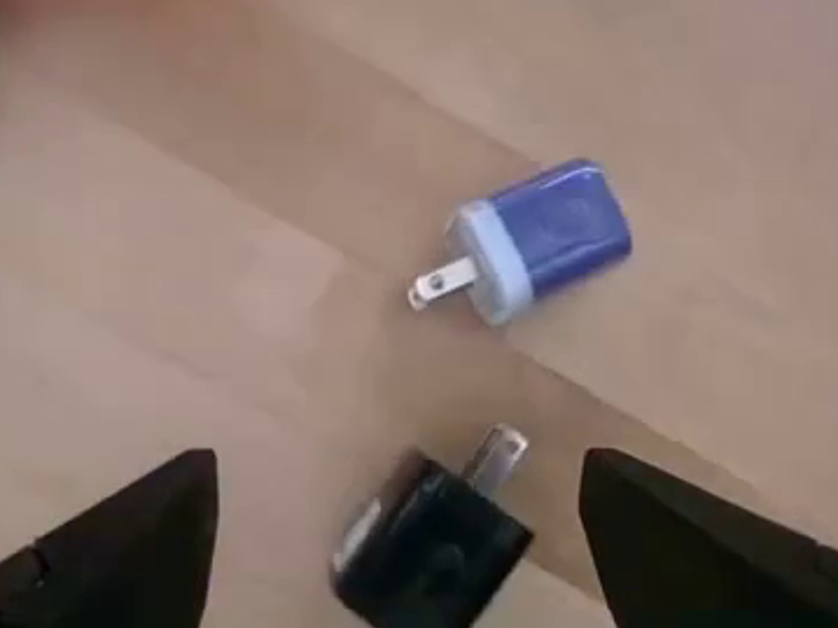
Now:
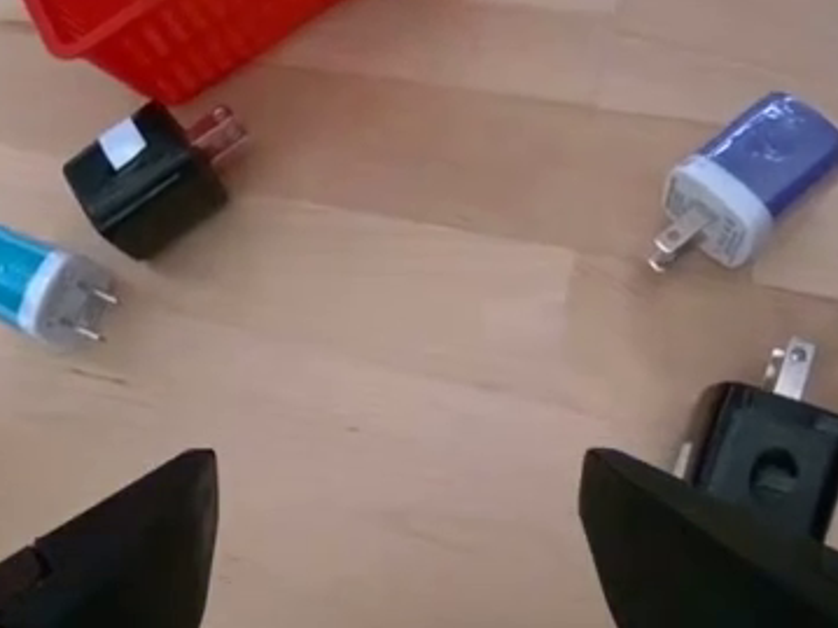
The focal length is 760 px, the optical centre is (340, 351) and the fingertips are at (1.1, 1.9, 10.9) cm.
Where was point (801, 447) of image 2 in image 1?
[473, 547]
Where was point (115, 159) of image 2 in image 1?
out of view
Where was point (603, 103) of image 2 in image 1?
[424, 90]
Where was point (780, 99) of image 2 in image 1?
[584, 168]
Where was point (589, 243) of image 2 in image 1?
[357, 249]
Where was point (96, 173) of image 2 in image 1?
out of view
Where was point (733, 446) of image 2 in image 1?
[413, 528]
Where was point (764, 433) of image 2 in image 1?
[444, 523]
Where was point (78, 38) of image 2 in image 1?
out of view
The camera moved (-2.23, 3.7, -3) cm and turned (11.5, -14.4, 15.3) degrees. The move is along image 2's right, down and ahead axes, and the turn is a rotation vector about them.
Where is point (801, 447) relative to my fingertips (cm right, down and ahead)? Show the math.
In image 1: (473, 547)
Lens distortion: small
Without the rotation = (473, 547) rotated by (-11.5, 14.4, -15.3) degrees = (781, 668)
Parallax in y = 668 − 447 = 221 px
Pixels from centre = 668 − 351 = 317 px
Depth = (focal length × move down − pixels from centre × move ahead) ÷ parallax = (760 × 3.7 − 317 × (-3)) ÷ 221 = (2812 − (-951)) ÷ 221 = 3763 ÷ 221 = 17.0 cm
Right of the camera = (x − centre x) × depth ÷ focal length = (801 − 340) × 17.0 ÷ 760 = 10.3 cm
Down from the camera = (y − centre y) × depth ÷ focal length = (447 − 351) × 17.0 ÷ 760 = 2.1 cm
From the fingertips = (right, down, depth) − fingertips = (10.3, 2.1, 17.0) − (1.1, 1.9, 10.9) = (9.2, 0.2, 6.1) cm
Would closing now pinch that exact spot? no
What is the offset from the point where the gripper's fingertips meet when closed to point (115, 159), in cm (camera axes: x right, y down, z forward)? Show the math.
In image 1: out of view, so can't triangulate
Depth by eye ≈ 23.3 cm
Right of the camera = (x − centre x) × depth ÷ focal length = (115 − 340) × 23.3 ÷ 760 = -6.9 cm
Down from the camera = (y − centre y) × depth ÷ focal length = (159 − 351) × 23.3 ÷ 760 = -5.9 cm
From the fingertips = (right, down, depth) − fingertips = (-6.9, -5.9, 23.3) − (1.1, 1.9, 10.9) = (-8.0, -7.8, 12.4) cm
Would closing now pinch that exact spot? no
